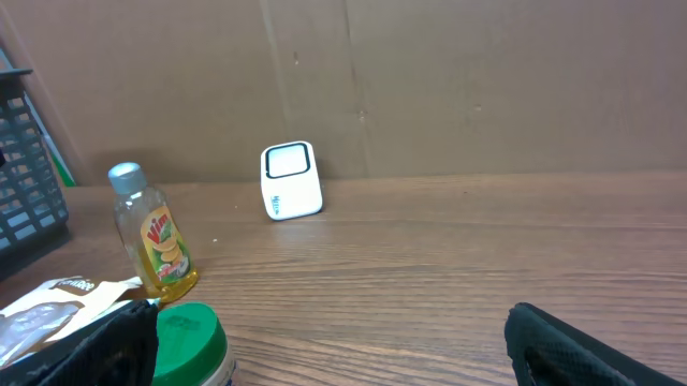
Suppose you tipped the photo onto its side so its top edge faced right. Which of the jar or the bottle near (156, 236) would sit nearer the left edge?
the jar
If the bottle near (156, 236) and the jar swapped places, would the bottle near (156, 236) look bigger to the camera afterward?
yes
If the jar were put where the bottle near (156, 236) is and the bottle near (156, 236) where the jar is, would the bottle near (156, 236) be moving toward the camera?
yes
